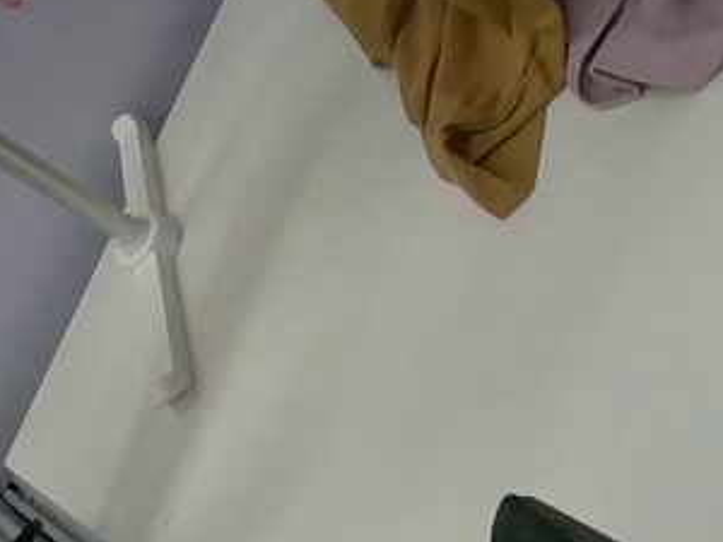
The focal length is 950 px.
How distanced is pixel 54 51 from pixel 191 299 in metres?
0.312

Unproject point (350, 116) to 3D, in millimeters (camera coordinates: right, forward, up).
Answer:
(-10, 737, 115)

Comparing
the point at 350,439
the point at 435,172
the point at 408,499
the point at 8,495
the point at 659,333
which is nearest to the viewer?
the point at 659,333

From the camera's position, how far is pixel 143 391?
759 mm

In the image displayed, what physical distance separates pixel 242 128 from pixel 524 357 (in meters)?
0.402

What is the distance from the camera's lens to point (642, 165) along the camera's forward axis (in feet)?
1.766

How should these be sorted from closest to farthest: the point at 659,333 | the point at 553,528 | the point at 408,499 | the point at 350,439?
1. the point at 553,528
2. the point at 659,333
3. the point at 408,499
4. the point at 350,439

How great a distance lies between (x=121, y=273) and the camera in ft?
2.859

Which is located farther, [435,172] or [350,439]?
[435,172]

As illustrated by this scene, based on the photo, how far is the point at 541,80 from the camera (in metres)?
0.605

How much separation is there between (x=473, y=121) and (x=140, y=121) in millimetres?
446

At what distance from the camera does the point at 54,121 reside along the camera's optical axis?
912 millimetres

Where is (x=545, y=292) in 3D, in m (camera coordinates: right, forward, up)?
(0.100, 0.538, -0.013)

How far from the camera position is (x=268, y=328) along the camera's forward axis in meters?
0.686

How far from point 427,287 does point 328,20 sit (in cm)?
31.5

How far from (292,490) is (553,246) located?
0.714ft

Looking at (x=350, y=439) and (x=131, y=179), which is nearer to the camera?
(x=350, y=439)

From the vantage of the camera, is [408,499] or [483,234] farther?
[483,234]

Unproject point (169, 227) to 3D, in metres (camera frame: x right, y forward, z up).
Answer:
(-0.168, 0.819, 0.037)

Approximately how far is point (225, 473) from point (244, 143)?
1.004ft

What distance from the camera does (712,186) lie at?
1.650ft

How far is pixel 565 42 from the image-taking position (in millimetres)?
599

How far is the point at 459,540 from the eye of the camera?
0.498m
